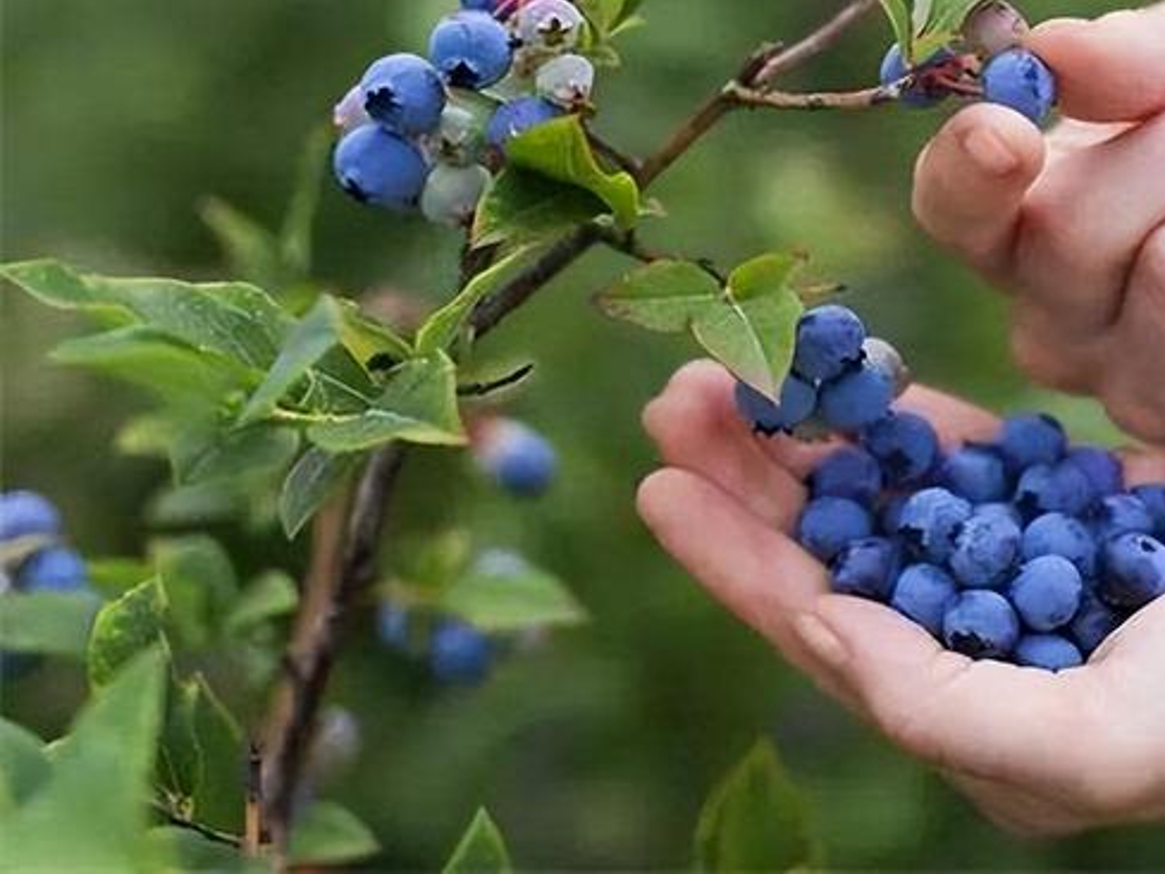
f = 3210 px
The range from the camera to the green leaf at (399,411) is 63 centimeters.
